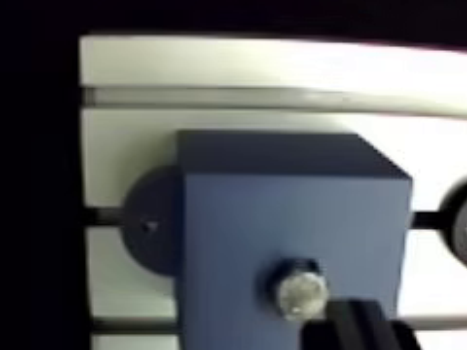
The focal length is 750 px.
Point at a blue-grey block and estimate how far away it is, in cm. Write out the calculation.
Location: (292, 195)
Opposite edges: (181, 255), (401, 255)
Size in pixels = 401 - 181 = 220 px
Physical size ≈ 7.3 cm
Distance = focal length × physical size / size in pixels = 750 × 7.3 / 220 = 24.9 cm
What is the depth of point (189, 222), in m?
0.236
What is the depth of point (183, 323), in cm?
24.9
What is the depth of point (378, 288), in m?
0.251
